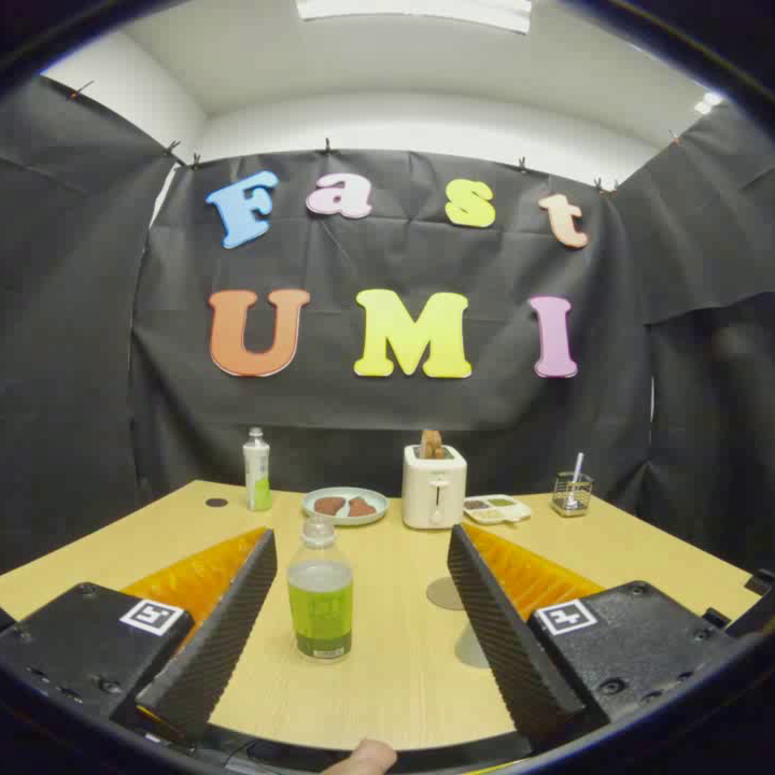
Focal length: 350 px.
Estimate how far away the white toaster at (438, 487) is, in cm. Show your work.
Real size ≈ 12.2 cm
Endpoints: (402, 486), (464, 488)
Size in the image = sqrt((464 - 402)^2 + (488 - 486)^2) = 62 px
Depth = focal length * real size / size in the image = 350 * 12.2 / 62 = 68.9 cm
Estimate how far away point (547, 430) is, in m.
0.966
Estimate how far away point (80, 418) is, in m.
0.646
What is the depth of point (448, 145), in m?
1.034
